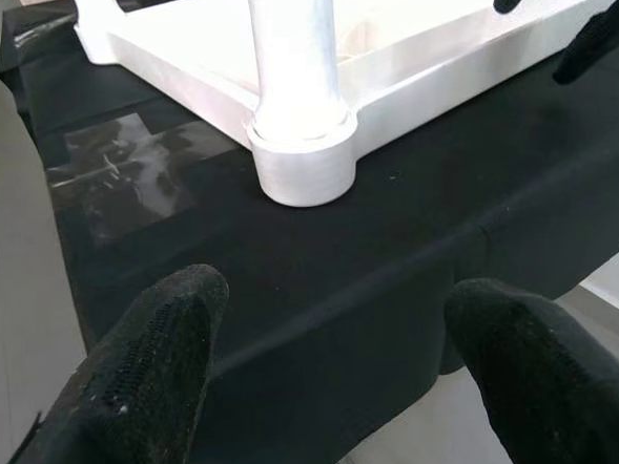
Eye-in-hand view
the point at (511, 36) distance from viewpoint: 292 millimetres
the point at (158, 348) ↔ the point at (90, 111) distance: 345 millimetres
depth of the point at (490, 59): 288 millimetres
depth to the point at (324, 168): 216 millimetres
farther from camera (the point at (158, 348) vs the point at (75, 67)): the point at (75, 67)
